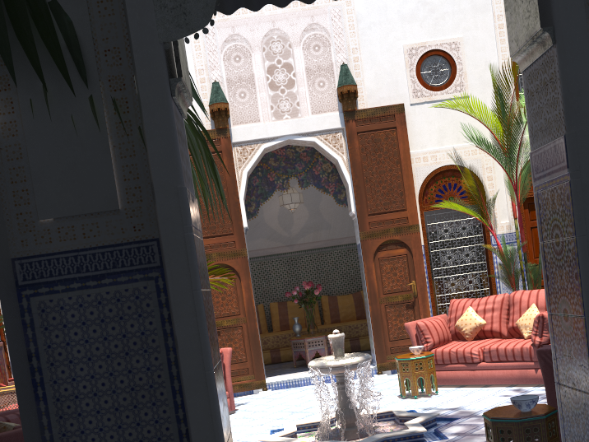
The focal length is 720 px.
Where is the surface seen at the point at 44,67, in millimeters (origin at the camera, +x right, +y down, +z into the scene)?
(-776, -470, 2347)

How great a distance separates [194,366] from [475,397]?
3.59 metres

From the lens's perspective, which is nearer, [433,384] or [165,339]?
[165,339]

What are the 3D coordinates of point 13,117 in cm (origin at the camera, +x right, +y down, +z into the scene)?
(-88, -32, 234)

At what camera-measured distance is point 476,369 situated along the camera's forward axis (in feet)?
18.1

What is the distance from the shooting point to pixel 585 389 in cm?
209

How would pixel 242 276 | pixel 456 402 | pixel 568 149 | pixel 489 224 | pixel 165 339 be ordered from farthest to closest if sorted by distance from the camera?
pixel 242 276 > pixel 489 224 > pixel 456 402 > pixel 165 339 > pixel 568 149

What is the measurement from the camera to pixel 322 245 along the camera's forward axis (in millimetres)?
9276

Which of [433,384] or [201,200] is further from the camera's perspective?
[201,200]

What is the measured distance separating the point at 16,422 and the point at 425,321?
3.45 m

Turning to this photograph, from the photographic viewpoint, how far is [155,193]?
2.04 meters

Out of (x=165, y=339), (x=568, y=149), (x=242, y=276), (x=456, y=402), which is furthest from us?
(x=242, y=276)

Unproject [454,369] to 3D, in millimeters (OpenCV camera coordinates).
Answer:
(1278, 1173, 5645)

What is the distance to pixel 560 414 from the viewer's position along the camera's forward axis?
2.29 meters

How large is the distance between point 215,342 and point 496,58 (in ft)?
18.9

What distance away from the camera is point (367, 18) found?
23.5 ft

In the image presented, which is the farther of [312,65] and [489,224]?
[312,65]

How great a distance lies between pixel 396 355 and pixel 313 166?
2.03m

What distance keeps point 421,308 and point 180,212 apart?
16.9 ft

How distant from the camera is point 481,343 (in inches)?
223

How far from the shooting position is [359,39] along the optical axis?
715cm

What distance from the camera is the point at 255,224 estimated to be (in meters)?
9.28

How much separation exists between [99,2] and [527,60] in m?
1.33
